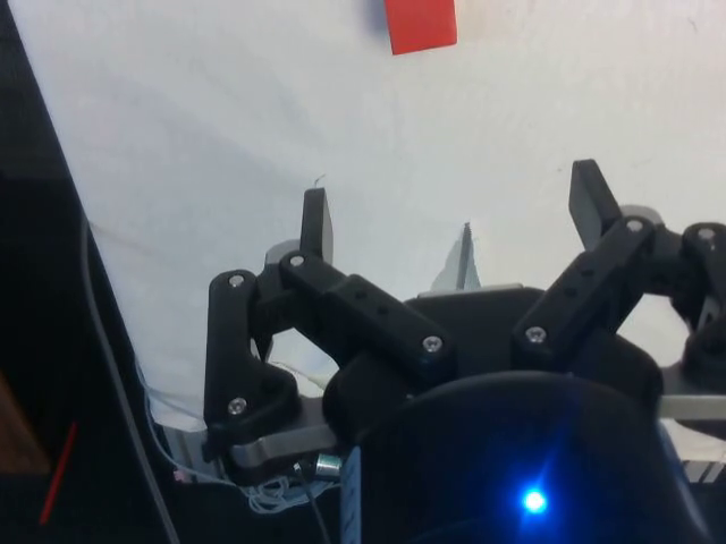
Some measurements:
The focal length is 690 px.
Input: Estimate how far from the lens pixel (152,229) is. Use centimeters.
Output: Relative to the camera, pixel (152,229) sits at a depth of 70.3 cm.
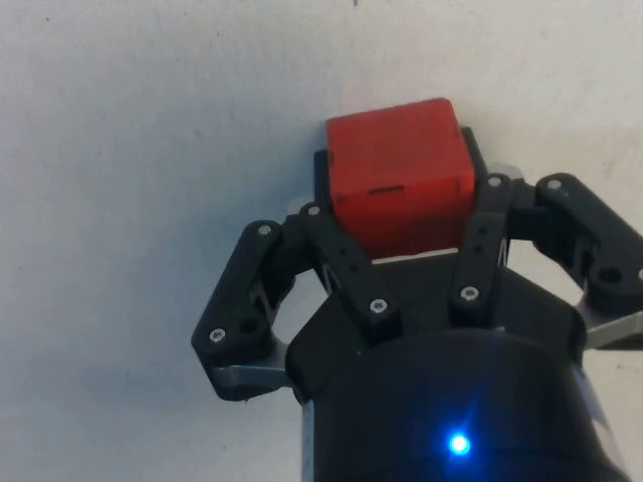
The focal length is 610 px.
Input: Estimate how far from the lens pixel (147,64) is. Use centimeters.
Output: Relative to the camera, pixel (147,64) sits at a depth of 22.8 cm.
